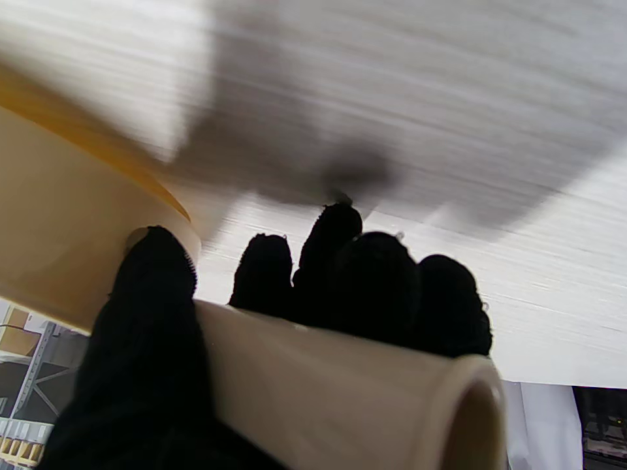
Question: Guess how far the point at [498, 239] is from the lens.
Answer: It's 0.131 m away.

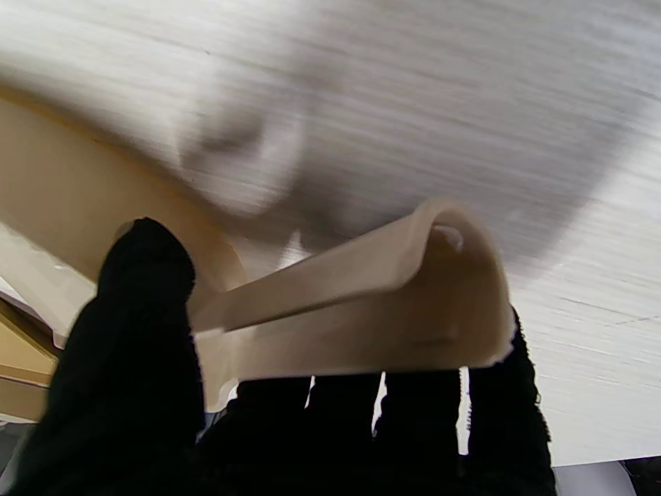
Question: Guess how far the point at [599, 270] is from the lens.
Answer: It's 0.136 m away.

